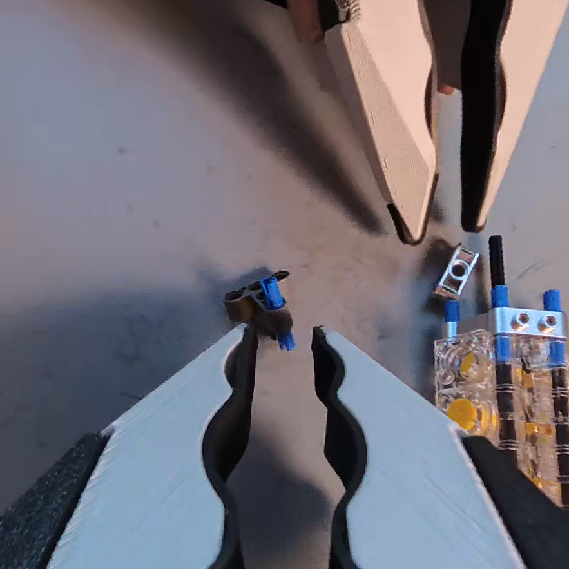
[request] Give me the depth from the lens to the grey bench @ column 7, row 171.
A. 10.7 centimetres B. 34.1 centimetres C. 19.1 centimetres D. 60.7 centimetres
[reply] C
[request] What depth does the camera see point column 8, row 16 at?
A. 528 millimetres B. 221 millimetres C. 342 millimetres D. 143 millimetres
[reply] B
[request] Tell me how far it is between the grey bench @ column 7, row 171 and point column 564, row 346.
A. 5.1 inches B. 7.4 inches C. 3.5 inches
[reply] B
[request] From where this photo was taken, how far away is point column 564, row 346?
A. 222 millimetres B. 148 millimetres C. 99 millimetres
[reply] B
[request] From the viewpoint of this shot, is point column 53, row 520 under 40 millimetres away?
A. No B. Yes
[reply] A
